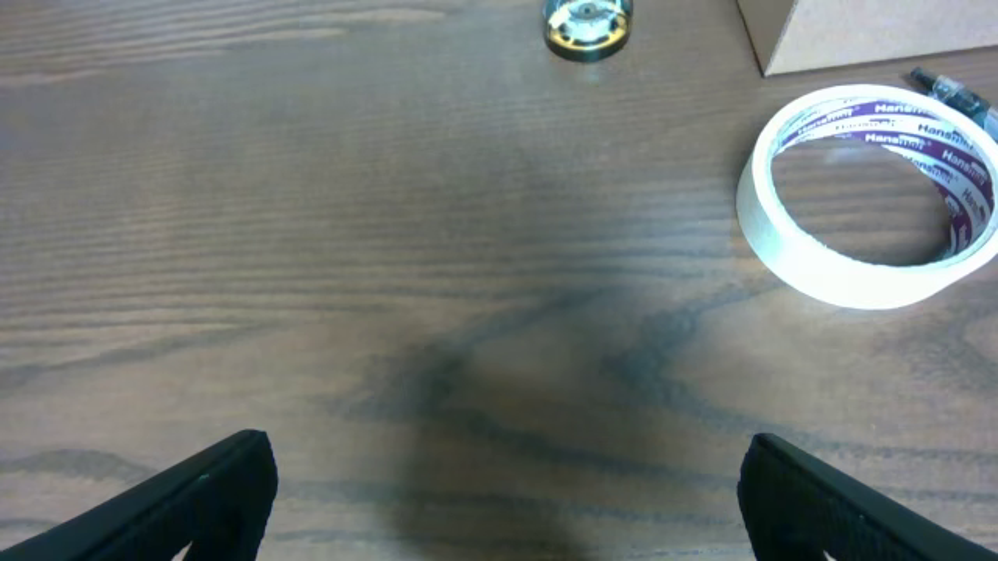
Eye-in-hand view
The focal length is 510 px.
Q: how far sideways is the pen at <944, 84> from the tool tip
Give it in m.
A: Right by 0.195 m.
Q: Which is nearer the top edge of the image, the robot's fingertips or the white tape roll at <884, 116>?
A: The white tape roll at <884, 116>.
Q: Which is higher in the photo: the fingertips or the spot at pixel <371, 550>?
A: The fingertips.
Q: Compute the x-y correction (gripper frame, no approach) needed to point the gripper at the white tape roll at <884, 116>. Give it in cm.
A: Right by 15.9 cm; up by 4.2 cm.
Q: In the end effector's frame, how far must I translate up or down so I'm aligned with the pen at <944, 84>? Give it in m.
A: Up by 0.053 m.
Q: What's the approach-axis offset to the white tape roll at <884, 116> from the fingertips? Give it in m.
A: 0.146 m.
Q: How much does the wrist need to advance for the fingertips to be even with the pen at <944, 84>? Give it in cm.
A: 16.7 cm.
